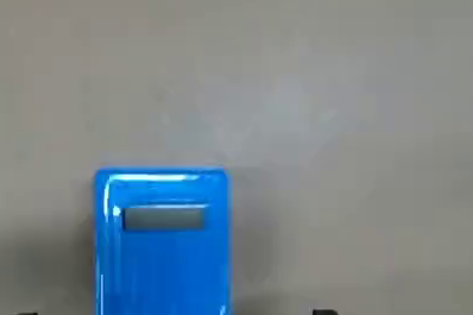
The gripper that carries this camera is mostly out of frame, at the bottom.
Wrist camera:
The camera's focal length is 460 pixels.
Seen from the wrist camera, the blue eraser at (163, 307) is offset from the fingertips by 0.007 metres left.
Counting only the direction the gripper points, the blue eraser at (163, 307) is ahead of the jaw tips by 0.012 metres.
